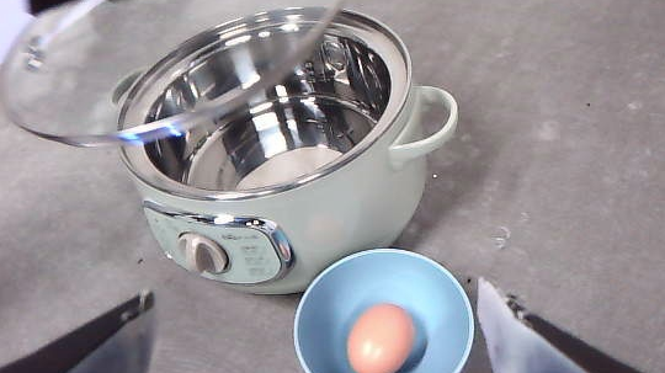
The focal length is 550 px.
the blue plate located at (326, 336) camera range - 403 millimetres.
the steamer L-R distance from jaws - 16 millimetres to the right.
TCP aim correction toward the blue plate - 3 millimetres to the right and 167 millimetres down.
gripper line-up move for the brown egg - 41 millimetres to the right and 155 millimetres down.
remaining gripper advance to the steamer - 240 millimetres.
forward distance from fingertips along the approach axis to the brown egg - 204 millimetres.
